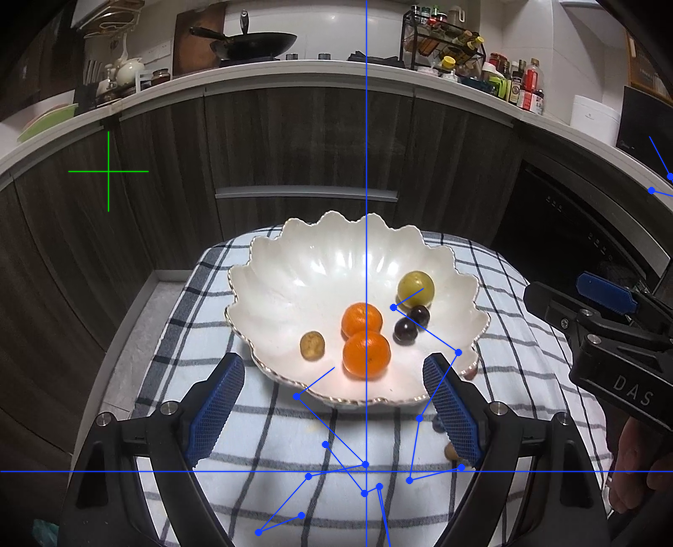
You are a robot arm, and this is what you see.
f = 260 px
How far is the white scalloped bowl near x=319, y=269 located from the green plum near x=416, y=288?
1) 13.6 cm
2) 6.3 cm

1)

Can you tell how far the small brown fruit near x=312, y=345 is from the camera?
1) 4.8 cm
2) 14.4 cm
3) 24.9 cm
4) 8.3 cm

3)

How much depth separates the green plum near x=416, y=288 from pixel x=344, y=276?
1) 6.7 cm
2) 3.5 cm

1)

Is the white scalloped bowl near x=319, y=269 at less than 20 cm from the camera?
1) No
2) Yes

1)

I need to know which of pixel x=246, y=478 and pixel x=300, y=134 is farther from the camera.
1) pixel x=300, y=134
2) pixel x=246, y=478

1)

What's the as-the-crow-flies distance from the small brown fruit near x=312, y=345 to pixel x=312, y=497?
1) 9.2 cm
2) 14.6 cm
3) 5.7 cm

2)

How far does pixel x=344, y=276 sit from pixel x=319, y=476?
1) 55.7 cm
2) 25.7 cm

2)

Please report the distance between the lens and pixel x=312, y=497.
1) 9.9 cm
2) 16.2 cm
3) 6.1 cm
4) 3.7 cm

2)

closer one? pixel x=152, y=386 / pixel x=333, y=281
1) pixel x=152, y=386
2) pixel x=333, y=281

1)

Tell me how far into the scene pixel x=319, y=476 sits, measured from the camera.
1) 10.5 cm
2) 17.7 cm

2)

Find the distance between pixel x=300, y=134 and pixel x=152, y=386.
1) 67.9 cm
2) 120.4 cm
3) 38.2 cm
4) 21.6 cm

1)

